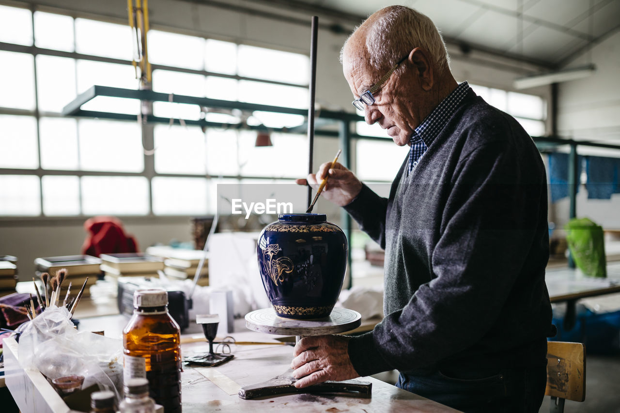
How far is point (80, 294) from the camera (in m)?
1.148
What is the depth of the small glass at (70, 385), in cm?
94.4
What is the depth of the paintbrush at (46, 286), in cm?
111.9
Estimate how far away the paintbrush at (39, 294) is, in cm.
112.5
